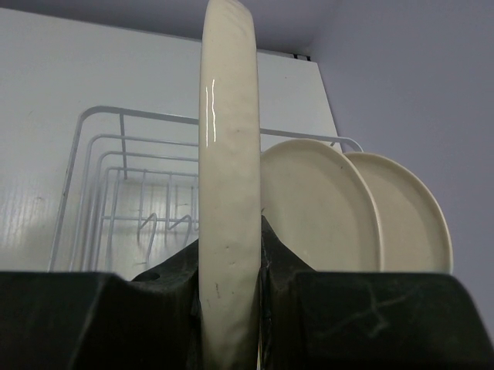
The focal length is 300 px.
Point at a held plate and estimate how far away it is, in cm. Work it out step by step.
Pixel: (228, 154)
Edge pixels: (199, 184), (259, 184)
Span in the image = 259 − 199 = 60 px
True span ≈ 1.6 cm
Distance from the camera = focal length × true span / span in the image = 300 × 1.6 / 60 = 8.0 cm
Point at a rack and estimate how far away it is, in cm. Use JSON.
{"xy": [100, 177], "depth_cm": 36.3}
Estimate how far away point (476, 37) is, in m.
0.308
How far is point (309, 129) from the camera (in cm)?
50.5
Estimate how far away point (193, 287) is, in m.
0.063
